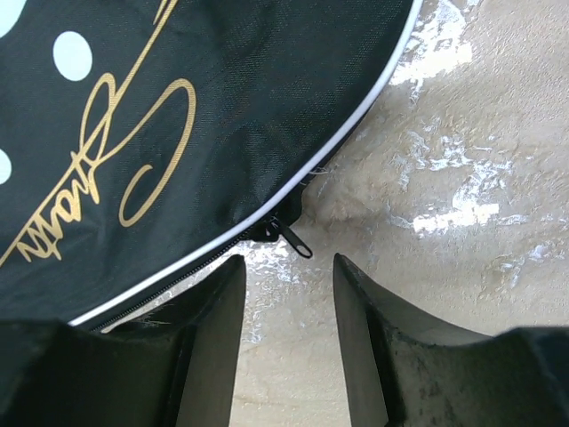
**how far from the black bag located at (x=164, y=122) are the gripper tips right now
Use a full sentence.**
The black bag sits 7.6 cm from the gripper's fingertips.

